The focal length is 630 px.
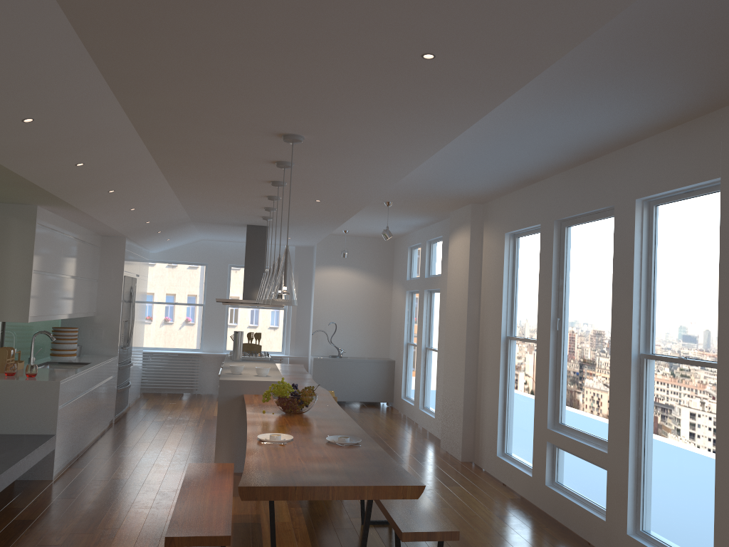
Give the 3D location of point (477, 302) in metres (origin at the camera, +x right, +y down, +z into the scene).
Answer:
(1.19, 0.30, 6.67)

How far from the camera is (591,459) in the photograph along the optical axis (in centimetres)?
441

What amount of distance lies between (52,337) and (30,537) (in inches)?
112

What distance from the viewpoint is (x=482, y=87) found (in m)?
2.74

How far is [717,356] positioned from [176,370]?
846cm

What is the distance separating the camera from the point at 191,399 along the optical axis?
978 centimetres

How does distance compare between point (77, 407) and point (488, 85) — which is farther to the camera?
point (77, 407)

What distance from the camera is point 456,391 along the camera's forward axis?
6815mm

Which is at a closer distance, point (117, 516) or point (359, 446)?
point (359, 446)

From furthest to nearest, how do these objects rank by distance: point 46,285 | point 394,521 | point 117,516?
point 46,285 > point 117,516 > point 394,521

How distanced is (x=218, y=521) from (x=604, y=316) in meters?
2.92

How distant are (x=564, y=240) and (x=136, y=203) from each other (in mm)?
3822

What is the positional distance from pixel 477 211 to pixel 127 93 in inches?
171

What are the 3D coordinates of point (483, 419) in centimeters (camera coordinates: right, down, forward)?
(120, 147, 636)

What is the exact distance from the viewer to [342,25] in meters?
2.21

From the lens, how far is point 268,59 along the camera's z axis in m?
2.55

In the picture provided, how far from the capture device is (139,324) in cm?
927

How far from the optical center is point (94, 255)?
740cm

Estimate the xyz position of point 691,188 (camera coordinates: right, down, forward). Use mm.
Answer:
(1892, -492, 3651)

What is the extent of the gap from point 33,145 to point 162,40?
1.52 metres

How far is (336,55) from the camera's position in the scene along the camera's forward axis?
2.47 meters

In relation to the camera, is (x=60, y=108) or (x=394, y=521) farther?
(x=394, y=521)

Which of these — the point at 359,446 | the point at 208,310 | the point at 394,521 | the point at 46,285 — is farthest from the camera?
the point at 208,310
